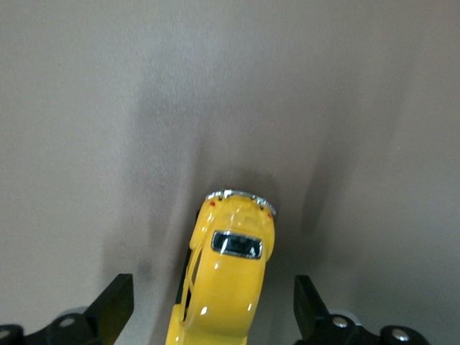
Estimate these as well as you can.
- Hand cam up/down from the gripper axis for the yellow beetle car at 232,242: up
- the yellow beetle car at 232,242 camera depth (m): 0.131
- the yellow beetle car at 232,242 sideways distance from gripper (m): right 0.011
